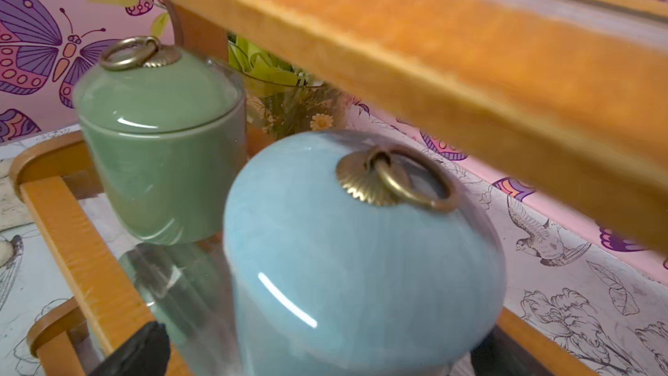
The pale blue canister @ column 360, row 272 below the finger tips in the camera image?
no

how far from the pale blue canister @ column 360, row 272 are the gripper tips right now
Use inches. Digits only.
1.5

